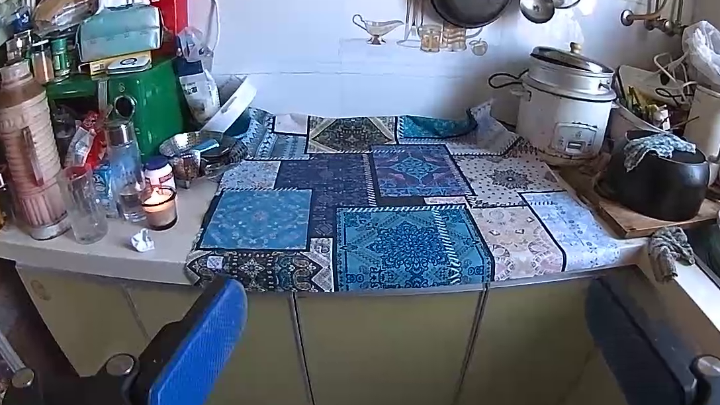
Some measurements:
- Using a heat-style depth colormap where near is light and far is dark, would the white rice cooker or the candle be the darker patch? Answer the white rice cooker or the candle.
- The white rice cooker
- Subtracting the camera distance of the candle from that of the white rice cooker, is the result positive or negative?
- Positive
- Trimming the image from the top edge downward, which of the white rice cooker or the candle stays visible longer?
- The candle
- Assuming x increases rightward, does the candle have a larger x-coordinate than the image's centre pixel?
- No
- Would pushing the white rice cooker toward the candle send it rightward in this image?
- No
